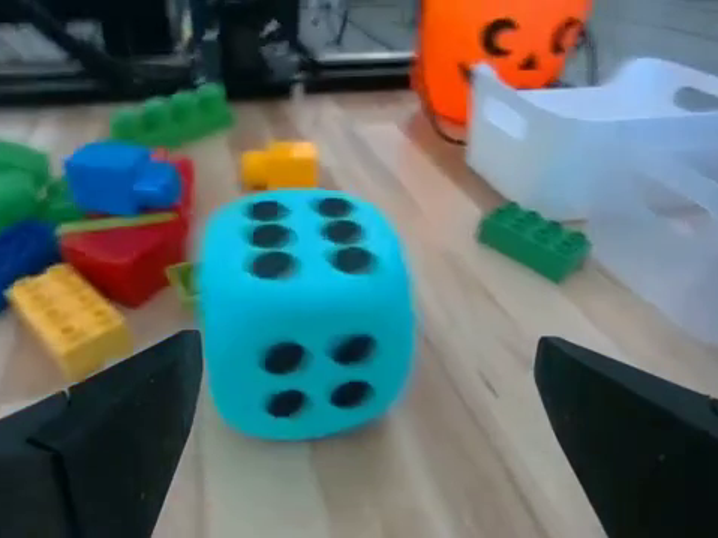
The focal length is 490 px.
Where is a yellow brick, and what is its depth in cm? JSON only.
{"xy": [77, 322], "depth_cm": 23.2}
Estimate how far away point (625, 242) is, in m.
0.298
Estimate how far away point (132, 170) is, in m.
0.272
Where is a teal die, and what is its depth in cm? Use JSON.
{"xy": [306, 319], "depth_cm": 16.5}
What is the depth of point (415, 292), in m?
0.291
